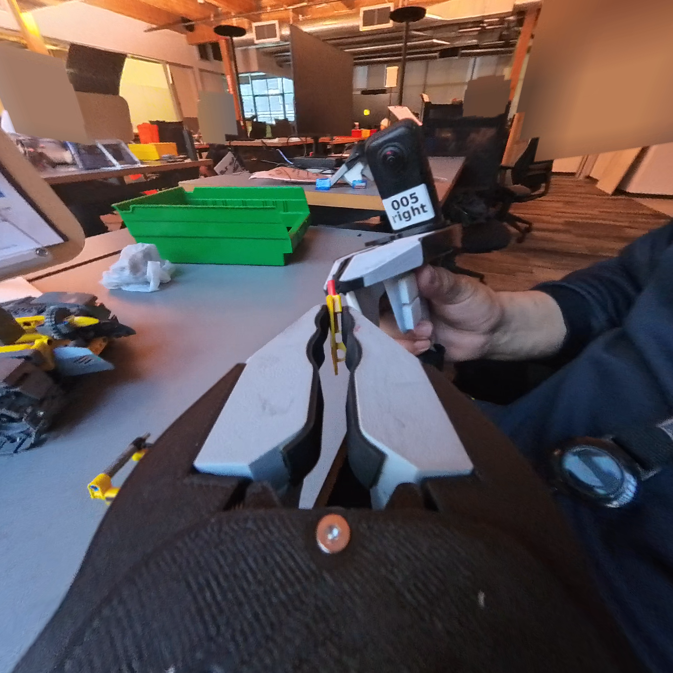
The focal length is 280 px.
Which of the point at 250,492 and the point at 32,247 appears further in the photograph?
the point at 32,247

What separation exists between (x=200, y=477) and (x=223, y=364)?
0.24m

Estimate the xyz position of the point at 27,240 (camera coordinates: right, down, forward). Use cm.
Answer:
(-39.6, -12.2, 36.1)

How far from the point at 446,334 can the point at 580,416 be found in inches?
4.35

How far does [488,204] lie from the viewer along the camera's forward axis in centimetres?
165.6

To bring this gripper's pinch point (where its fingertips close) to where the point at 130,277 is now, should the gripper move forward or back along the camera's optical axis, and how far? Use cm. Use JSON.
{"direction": "forward", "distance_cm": 27.0}

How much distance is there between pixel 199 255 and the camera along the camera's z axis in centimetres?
51.2

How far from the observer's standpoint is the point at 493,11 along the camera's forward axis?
4632 mm

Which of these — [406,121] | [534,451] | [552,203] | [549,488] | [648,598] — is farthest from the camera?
[552,203]

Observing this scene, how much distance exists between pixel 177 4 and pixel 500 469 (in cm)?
815.3

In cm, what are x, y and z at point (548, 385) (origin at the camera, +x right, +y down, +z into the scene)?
(16.6, 3.8, 22.1)

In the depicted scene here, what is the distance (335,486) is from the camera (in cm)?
19.1

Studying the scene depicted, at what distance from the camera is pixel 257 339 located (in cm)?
32.8

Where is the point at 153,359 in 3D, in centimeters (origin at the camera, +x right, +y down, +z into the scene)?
(-19.4, 2.4, 29.9)

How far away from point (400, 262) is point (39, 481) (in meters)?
0.28

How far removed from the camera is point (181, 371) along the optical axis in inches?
11.23

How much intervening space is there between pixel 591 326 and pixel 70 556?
0.43m

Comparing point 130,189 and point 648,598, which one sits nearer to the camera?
point 648,598

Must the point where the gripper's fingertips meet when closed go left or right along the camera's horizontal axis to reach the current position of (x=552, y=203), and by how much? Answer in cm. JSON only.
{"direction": "right", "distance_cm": 303.2}

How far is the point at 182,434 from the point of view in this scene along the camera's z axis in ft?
0.23

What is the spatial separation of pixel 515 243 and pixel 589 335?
2.90 m

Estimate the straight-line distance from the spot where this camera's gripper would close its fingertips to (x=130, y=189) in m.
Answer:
2.25

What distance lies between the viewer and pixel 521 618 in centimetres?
4.1

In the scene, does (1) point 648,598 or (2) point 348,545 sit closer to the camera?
(2) point 348,545

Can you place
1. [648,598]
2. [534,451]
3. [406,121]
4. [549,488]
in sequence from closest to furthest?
[648,598] → [549,488] → [534,451] → [406,121]

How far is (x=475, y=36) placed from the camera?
4883 mm

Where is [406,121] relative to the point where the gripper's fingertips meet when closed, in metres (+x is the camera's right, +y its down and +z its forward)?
(0.053, -0.148, 0.062)
